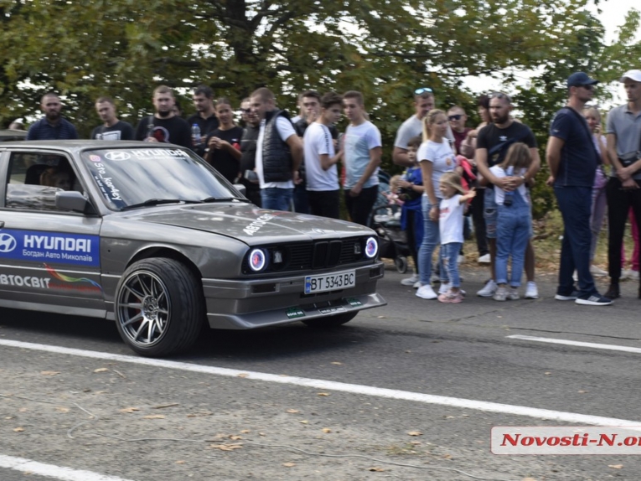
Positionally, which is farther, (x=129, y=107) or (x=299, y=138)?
(x=129, y=107)

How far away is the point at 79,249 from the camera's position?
7.37 metres

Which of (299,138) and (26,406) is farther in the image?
(299,138)

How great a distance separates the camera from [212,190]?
8133mm

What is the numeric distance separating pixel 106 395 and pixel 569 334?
382 cm

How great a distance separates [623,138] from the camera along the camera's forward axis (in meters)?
9.54

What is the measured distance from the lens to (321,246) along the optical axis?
708cm

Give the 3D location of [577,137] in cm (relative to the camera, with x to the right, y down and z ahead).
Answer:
(245, -98, 929)

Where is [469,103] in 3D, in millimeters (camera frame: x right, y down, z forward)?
(2352, -2160, 15403)

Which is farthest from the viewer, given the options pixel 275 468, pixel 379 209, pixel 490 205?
pixel 379 209

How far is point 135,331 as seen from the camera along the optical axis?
22.9ft

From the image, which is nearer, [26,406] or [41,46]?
[26,406]

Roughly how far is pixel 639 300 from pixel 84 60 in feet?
30.8

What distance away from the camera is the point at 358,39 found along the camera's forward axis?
1521 cm

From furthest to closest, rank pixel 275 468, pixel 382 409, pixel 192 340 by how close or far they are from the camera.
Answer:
pixel 192 340 > pixel 382 409 > pixel 275 468

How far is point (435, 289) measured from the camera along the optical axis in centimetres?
1051

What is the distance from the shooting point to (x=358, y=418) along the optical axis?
5280 mm

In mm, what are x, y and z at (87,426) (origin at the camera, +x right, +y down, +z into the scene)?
(-1227, 982, 5163)

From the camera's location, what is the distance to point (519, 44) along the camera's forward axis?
15194mm

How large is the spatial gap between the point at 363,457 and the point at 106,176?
384 cm

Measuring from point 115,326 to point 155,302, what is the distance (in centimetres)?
159

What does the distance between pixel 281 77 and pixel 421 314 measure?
741 cm

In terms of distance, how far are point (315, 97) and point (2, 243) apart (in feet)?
14.3
